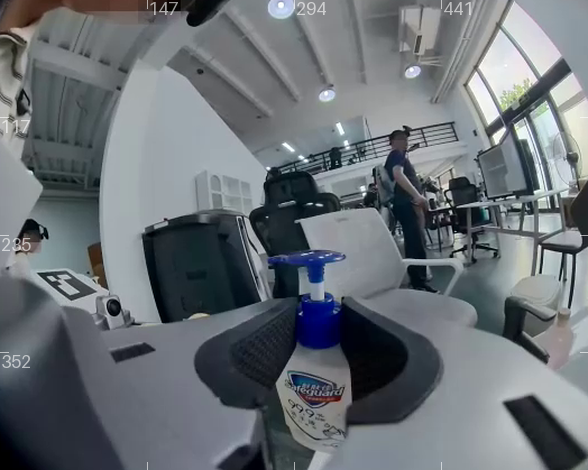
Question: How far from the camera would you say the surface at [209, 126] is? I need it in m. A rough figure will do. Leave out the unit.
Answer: 2.5

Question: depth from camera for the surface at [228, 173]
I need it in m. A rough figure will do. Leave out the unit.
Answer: 2.8

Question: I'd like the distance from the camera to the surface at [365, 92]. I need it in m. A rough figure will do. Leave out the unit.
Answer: 4.5

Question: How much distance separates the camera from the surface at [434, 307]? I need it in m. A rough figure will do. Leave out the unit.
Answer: 0.5

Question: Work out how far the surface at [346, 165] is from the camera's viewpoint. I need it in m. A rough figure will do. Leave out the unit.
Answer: 5.4

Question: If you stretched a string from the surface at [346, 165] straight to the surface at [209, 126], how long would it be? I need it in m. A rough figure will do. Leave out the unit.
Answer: 4.4

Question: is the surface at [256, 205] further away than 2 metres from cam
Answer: yes

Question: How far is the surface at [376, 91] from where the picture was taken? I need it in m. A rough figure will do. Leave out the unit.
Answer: 4.3

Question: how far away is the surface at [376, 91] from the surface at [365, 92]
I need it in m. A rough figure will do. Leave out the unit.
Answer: 0.4

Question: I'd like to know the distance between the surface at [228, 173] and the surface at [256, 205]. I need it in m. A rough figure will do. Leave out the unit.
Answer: 0.8

